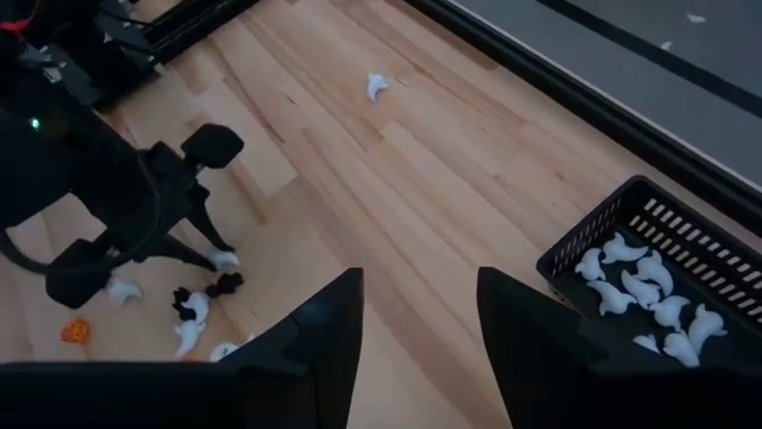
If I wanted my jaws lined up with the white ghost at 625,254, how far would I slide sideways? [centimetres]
18.5 right
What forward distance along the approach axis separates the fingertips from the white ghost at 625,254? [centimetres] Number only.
18.6
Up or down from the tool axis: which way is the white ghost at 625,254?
down
